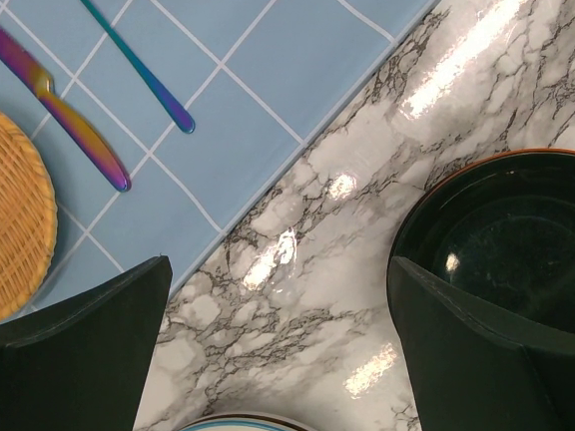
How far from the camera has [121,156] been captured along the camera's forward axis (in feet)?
0.955

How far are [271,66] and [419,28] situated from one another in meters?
0.097

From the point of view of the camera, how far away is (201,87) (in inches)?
10.76

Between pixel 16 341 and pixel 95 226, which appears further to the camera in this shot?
pixel 95 226

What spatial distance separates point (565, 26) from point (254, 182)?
210mm

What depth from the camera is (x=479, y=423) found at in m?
0.078

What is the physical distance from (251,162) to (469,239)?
14.7cm

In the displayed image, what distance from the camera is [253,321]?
0.282 metres

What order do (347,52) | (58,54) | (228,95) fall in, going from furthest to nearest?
(58,54) → (228,95) → (347,52)

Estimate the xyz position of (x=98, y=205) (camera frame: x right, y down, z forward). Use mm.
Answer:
(-144, -8, 299)

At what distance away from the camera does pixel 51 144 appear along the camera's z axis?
0.303 metres

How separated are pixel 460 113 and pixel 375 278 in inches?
4.67

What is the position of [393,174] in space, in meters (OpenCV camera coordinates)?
(0.069, -0.027, 0.252)

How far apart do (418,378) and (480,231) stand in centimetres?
13.7

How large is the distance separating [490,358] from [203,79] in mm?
253

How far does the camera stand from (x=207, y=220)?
0.278 metres

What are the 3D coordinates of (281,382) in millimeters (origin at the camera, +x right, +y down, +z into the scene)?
(-5, 121, 282)

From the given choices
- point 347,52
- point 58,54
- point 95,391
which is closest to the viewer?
point 95,391

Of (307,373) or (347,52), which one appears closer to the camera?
(347,52)

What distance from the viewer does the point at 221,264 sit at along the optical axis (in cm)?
28.4

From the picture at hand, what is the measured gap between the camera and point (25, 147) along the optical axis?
0.282 metres

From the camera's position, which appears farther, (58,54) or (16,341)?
(58,54)

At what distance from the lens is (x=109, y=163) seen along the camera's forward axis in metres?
0.289
